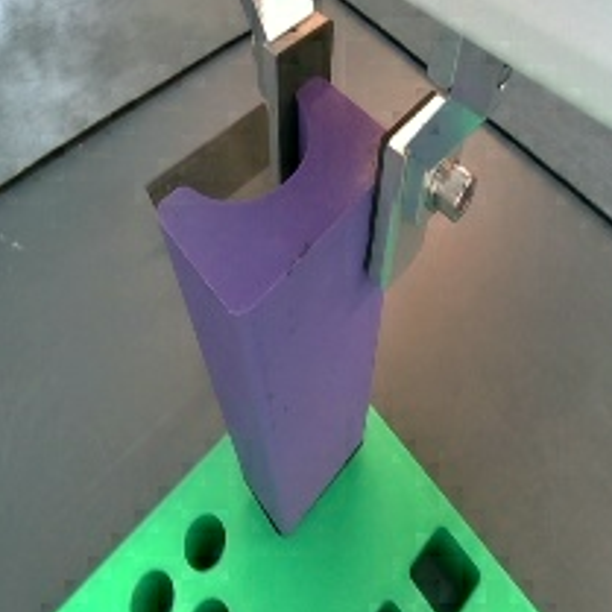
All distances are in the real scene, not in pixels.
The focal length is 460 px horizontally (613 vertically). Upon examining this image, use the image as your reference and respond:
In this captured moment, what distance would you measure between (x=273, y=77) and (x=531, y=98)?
1.148 ft

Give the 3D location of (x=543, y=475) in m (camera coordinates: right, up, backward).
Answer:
(0.151, -0.081, -0.288)

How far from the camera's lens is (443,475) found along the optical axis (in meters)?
0.29

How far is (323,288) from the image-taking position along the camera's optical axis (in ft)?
0.42

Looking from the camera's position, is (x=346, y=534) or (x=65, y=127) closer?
(x=346, y=534)

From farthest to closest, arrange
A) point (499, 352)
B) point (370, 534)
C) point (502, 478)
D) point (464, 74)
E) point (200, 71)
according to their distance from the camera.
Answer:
point (200, 71), point (499, 352), point (502, 478), point (370, 534), point (464, 74)

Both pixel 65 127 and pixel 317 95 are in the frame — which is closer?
pixel 317 95

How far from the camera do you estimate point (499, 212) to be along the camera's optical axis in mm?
382

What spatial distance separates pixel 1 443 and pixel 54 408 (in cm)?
3.7

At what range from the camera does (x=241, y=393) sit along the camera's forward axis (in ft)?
0.45

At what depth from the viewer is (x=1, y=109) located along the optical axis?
1.372 ft

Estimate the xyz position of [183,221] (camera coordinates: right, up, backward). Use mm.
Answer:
(-31, 16, -116)

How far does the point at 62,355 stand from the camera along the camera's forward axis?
349 mm

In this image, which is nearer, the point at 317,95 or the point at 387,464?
the point at 317,95

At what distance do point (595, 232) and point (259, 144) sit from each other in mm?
287

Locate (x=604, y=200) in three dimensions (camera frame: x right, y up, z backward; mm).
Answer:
(244, 65, -367)

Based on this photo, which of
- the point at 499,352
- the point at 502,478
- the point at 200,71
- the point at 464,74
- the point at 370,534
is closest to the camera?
the point at 464,74

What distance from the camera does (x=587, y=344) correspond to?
324mm

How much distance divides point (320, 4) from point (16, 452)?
1.503 feet

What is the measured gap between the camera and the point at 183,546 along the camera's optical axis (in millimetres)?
237

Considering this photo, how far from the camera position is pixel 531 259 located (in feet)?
1.18

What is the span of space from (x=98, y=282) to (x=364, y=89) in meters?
0.29

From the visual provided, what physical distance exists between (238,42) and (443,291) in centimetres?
32.2
